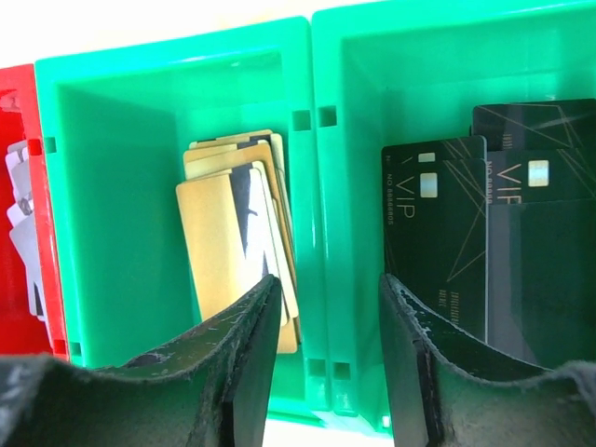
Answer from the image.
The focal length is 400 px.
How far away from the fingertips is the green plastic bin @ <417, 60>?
93 mm
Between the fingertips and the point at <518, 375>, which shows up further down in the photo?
The point at <518, 375>
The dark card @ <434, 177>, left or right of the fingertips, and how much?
Right: 46 mm
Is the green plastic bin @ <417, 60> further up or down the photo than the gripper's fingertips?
Up
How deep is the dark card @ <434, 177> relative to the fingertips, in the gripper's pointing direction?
51 mm
